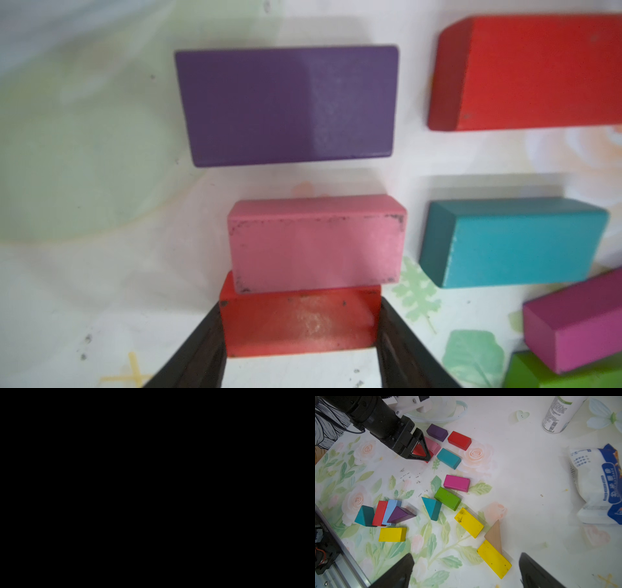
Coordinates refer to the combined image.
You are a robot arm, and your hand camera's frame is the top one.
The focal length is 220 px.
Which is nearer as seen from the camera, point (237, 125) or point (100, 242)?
point (237, 125)

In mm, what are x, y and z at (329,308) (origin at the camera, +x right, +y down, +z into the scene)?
(10, 42, 81)

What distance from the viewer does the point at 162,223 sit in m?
0.084

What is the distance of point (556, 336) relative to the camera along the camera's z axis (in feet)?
0.317

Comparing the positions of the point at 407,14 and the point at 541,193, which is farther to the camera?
the point at 541,193

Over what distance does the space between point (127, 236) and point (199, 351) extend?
0.050 m

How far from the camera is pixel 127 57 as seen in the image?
0.068 m

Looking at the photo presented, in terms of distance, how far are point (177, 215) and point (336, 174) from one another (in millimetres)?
62

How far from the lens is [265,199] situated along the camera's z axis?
0.084 meters

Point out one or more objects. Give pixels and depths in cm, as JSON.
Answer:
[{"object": "red block", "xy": [299, 322], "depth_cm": 8.2}, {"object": "pink block", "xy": [316, 241], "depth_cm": 7.3}]

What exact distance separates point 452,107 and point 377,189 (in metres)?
0.034

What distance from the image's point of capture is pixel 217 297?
9.5cm

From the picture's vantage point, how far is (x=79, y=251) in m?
0.085

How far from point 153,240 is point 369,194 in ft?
0.285

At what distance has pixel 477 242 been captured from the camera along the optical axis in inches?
3.09

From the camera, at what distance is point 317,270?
0.076 metres

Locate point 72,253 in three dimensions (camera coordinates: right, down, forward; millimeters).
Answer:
(-90, 24, 85)

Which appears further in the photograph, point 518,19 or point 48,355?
point 48,355
